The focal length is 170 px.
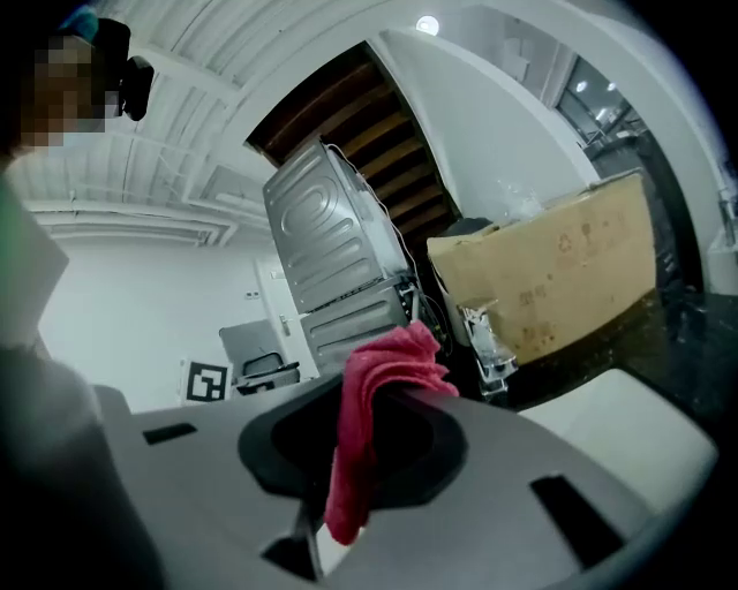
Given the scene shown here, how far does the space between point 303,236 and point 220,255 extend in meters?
1.898

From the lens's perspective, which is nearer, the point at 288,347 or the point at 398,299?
the point at 398,299

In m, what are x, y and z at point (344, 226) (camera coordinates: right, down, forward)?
(-0.062, -0.273, 0.679)

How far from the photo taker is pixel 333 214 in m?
0.694

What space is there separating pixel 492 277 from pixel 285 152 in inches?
74.83

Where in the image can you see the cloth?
(356,398)

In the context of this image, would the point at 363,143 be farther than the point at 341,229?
Yes

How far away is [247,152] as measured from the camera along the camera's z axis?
1.083 meters

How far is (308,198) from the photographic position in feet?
2.429

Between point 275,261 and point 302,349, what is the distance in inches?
58.54

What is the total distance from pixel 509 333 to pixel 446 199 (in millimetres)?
1971

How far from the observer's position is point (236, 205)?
5.108 feet

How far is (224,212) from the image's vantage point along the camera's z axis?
1.596 meters

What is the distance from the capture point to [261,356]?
171.1 centimetres

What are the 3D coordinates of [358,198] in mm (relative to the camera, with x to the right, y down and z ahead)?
(-6, -420, 715)

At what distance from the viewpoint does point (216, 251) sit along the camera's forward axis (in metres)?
1.825

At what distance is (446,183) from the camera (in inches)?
64.96
